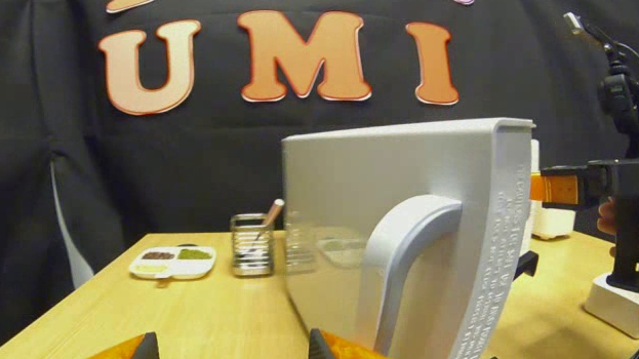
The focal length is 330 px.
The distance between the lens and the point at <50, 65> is 70.8cm.
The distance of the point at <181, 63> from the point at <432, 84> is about 74.7cm.
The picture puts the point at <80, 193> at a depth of 83.5cm.
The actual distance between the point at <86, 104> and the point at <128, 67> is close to 20.0cm.
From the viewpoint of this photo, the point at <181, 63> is 81.8cm away.
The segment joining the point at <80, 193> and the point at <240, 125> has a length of 57.8cm.
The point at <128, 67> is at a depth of 78.7cm.
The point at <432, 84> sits 93.7cm from the camera.
